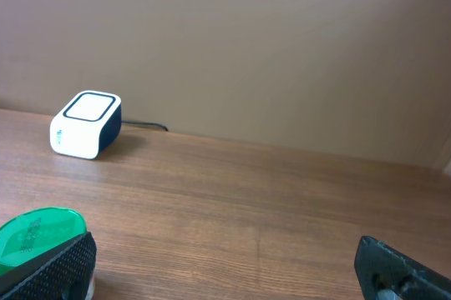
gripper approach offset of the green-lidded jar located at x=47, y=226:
10 cm.
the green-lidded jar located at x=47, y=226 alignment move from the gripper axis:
Left by 15 cm / down by 8 cm.
